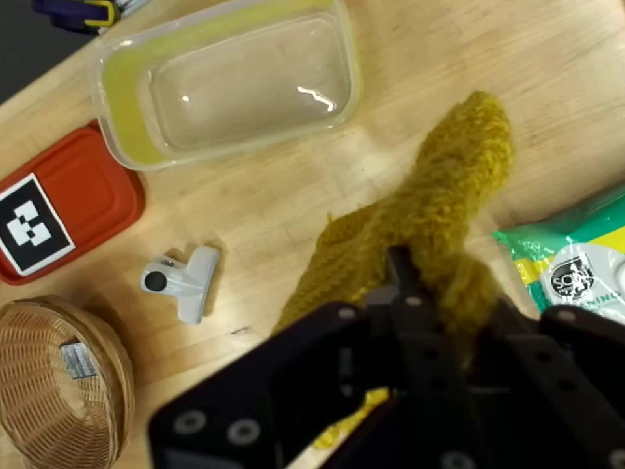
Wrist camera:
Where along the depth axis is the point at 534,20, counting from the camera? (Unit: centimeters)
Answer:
Close to 37.5 centimeters.
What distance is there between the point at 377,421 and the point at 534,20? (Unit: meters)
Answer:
~0.391 meters
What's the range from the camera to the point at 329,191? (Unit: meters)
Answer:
Depth: 0.461 meters.
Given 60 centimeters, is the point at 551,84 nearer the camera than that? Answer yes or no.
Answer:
yes
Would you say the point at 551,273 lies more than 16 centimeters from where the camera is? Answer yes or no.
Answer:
yes
